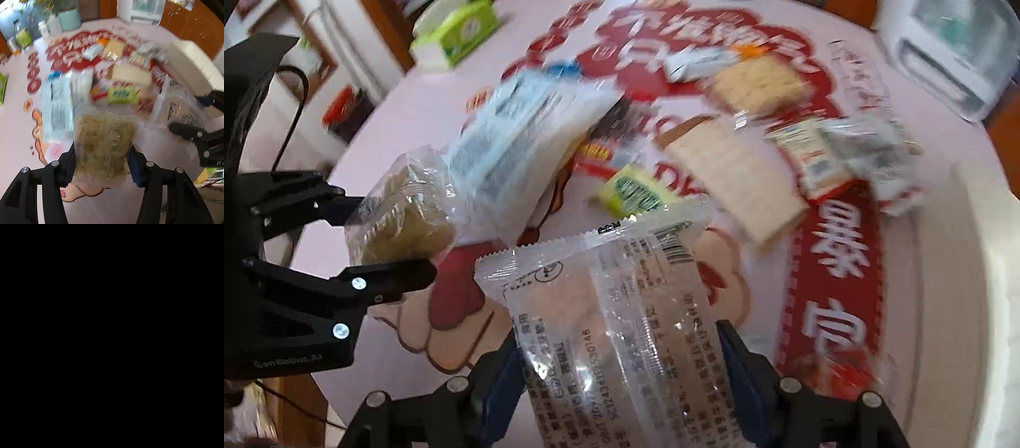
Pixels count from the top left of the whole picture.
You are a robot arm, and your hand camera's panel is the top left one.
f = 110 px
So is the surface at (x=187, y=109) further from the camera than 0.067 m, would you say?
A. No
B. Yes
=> B.
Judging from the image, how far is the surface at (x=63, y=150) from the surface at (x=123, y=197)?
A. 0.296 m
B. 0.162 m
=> B.
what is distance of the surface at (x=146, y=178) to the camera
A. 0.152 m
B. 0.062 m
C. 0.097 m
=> B.
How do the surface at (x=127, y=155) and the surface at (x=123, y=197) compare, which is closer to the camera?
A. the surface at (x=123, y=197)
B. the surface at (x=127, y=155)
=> B.
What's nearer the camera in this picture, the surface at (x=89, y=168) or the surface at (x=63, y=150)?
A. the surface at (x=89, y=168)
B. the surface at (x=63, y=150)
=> A.
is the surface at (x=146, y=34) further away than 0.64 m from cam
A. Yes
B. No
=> B.
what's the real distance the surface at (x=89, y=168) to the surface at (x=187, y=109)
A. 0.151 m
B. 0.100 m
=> A.
